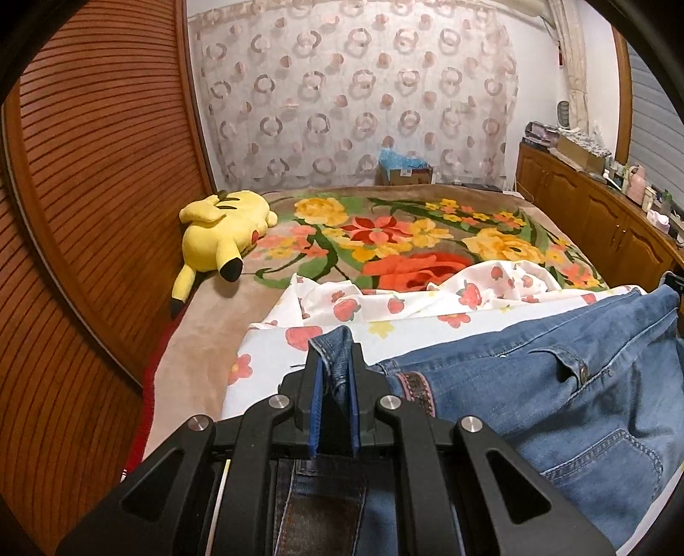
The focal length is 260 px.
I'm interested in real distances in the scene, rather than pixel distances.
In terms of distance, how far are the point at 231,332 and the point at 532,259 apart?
92.7 cm

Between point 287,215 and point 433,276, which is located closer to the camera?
point 433,276

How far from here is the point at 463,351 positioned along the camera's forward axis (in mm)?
172

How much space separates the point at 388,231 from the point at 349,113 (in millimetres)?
1088

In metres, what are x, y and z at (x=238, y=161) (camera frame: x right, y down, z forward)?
(-0.683, -0.892, 1.634)

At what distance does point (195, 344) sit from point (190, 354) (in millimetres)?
27

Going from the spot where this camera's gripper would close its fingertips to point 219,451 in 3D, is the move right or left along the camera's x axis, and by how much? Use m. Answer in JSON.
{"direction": "left", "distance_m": 0.033}

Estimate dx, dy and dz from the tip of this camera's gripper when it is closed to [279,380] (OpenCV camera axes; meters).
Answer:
(-0.045, 0.041, 0.072)

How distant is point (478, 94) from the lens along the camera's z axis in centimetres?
123.6

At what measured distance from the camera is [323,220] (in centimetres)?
94.4

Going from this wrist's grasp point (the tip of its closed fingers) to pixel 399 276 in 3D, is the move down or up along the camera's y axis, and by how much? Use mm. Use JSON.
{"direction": "up", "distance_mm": 64}

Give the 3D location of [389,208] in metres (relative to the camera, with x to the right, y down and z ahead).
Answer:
(0.214, -0.309, 1.001)

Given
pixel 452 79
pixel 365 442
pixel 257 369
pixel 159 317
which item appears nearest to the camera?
pixel 365 442

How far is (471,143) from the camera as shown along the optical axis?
148.6 cm

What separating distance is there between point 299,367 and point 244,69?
184.8 cm

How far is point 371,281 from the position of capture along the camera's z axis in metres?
0.670

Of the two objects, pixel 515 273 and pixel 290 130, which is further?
pixel 290 130

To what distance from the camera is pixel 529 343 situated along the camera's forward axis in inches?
7.02

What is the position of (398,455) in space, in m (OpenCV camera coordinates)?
(0.016, 0.044, 0.058)

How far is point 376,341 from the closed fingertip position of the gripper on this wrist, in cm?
10.4

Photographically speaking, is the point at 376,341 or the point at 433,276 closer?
the point at 376,341

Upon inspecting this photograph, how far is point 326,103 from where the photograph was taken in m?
1.401

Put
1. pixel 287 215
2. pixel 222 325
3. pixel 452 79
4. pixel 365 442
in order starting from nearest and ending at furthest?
pixel 365 442
pixel 222 325
pixel 287 215
pixel 452 79

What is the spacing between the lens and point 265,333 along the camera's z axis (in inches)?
9.48

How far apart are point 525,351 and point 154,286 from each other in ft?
2.469

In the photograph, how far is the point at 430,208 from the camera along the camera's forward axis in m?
0.995

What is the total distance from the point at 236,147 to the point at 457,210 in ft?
4.867
